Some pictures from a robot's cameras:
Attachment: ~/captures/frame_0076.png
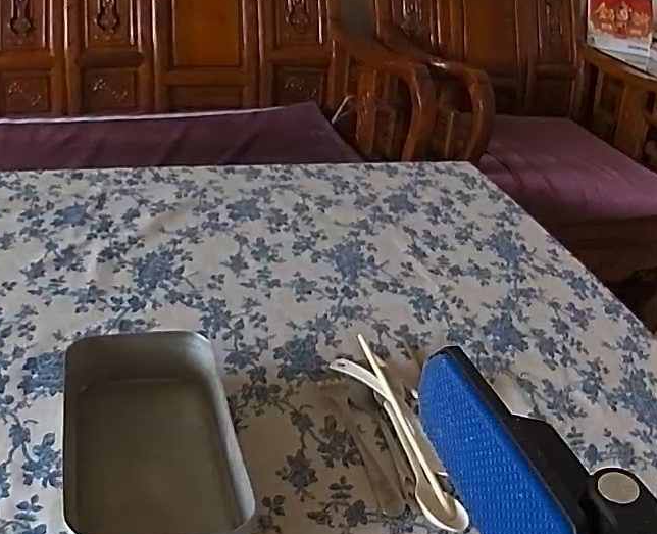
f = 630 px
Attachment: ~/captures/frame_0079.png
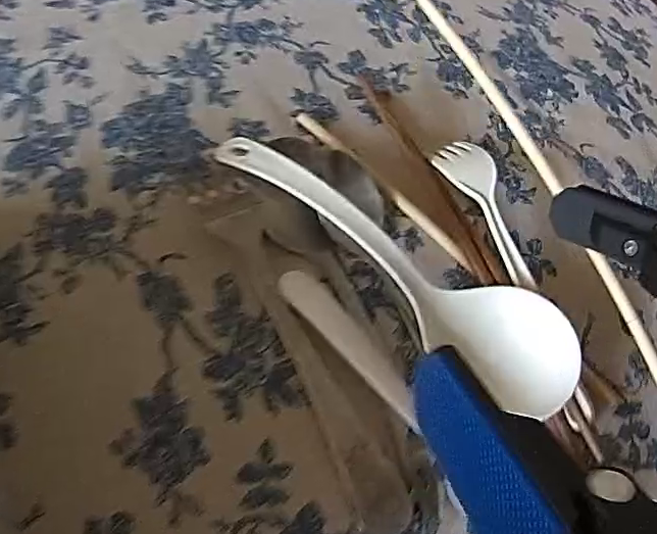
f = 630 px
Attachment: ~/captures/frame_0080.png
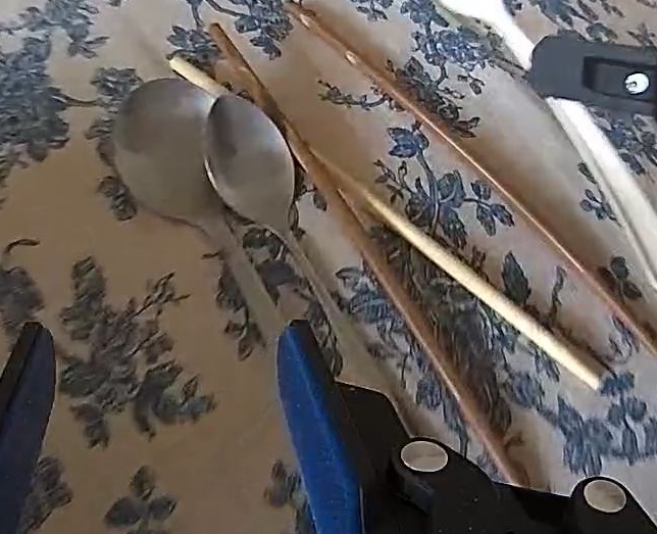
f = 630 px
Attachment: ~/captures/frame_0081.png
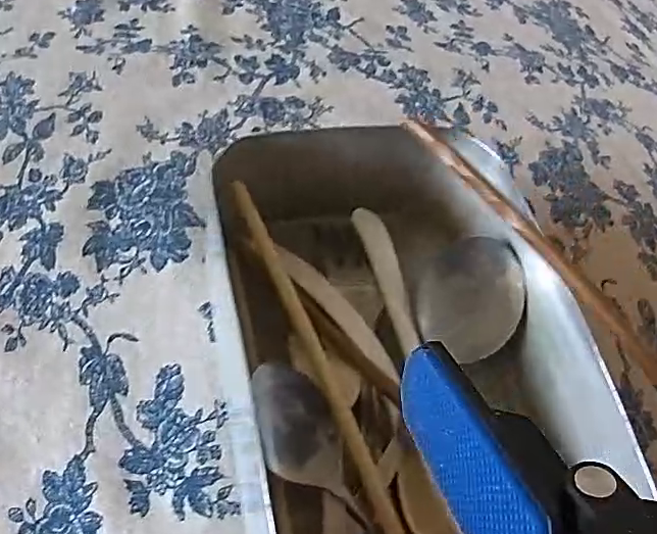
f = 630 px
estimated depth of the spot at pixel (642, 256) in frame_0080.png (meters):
0.18
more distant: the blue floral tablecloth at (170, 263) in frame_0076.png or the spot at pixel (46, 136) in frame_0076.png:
spot at pixel (46, 136) in frame_0076.png
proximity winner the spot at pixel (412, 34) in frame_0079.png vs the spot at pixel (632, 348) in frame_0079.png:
spot at pixel (632, 348) in frame_0079.png
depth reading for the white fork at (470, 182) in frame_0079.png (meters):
0.26
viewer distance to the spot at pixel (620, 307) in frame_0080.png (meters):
0.21
